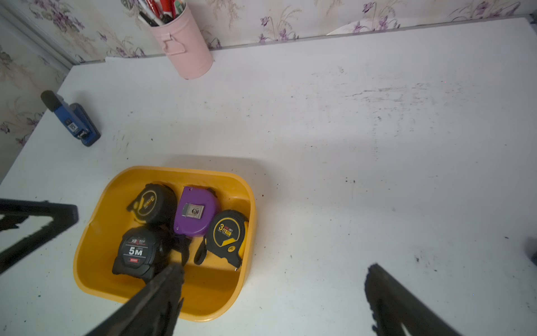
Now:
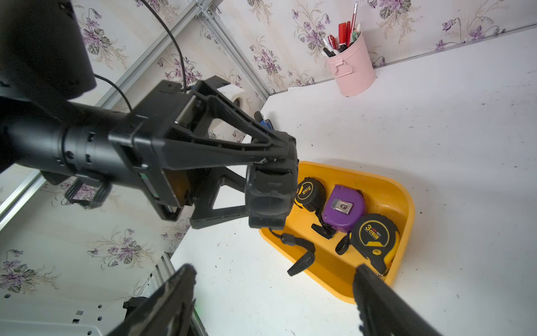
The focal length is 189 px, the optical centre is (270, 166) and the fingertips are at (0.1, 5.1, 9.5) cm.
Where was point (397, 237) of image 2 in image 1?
[246, 227]
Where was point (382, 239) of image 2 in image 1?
[234, 234]
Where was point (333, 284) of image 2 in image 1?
[197, 299]
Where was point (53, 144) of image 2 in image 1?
out of view
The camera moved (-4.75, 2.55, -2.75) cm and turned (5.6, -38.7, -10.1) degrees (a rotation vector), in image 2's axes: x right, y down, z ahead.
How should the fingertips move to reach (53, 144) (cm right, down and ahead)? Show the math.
Match in image 1: out of view, so can't triangulate
Estimated depth ≈ 13.4 cm
Right of the camera = (x - centre x) * depth / focal length = (53 - 270) * 13.4 / 189 = -15.4 cm
Down from the camera = (y - centre y) * depth / focal length = (144 - 166) * 13.4 / 189 = -1.6 cm
From the fingertips = (right, down, depth) - fingertips = (-15.4, -1.6, 13.4) - (0.1, 5.1, 9.5) = (-15.5, -6.7, 3.9) cm
Between the fingers? no
